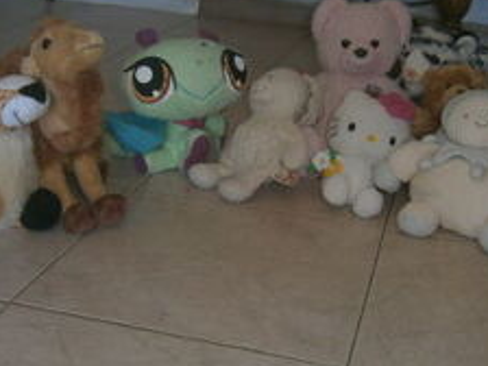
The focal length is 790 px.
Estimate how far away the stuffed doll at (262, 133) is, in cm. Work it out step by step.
Edge pixels: (312, 78), (223, 199)
Real size ≈ 20.7 cm
Apparent size = √((312 - 223)² + (199 - 78)²) = 150 px
Depth = focal length × real size / apparent size = 790 × 20.7 / 150 = 109.0 cm
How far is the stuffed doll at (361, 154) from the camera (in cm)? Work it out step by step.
Edge pixels: (361, 91), (362, 218)
Real size ≈ 17.3 cm
Apparent size = √((362 - 361)² + (218 - 91)²) = 127 px
Depth = focal length × real size / apparent size = 790 × 17.3 / 127 = 107.6 cm
